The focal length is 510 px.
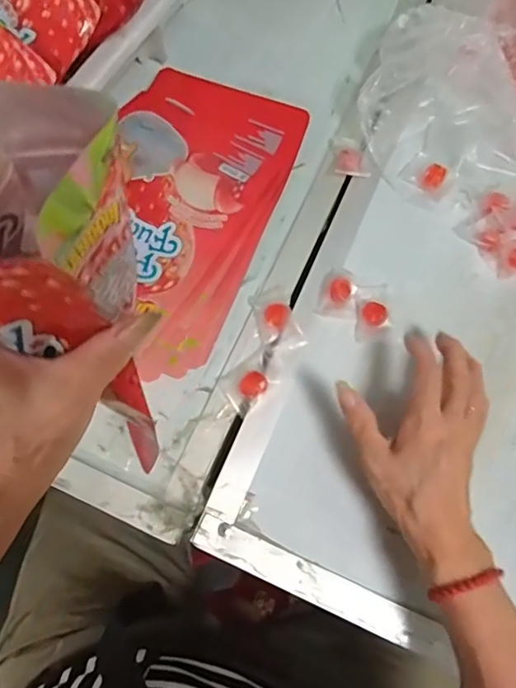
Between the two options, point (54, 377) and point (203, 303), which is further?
point (203, 303)

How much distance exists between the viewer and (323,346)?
42.5 cm

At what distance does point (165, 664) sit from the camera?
0.363 m

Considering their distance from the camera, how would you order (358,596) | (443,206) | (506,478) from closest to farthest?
(358,596) → (506,478) → (443,206)

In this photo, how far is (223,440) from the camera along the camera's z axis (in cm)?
40.3

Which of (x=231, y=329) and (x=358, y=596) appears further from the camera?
(x=231, y=329)

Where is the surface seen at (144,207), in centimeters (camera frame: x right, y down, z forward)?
(-9.8, -11.8, 44.1)

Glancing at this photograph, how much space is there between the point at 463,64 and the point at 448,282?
0.191m

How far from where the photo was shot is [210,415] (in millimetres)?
410

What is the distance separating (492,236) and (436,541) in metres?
0.267

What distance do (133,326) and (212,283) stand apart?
0.220 m

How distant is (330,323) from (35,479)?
0.262 m

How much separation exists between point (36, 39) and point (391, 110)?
310 millimetres

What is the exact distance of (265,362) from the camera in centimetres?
42.1

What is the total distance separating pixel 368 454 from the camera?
13.77 inches

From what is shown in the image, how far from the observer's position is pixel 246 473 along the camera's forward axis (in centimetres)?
39.8

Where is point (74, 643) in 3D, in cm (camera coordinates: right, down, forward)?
(-15.5, 25.3, 43.2)

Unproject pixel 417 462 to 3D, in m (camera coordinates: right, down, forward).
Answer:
(0.106, 0.079, 0.341)

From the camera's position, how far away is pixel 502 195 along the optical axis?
0.468 meters

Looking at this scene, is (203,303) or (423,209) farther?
(423,209)

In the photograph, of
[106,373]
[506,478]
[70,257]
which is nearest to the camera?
[70,257]

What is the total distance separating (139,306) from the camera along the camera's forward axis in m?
0.407

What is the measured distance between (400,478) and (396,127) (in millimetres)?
335
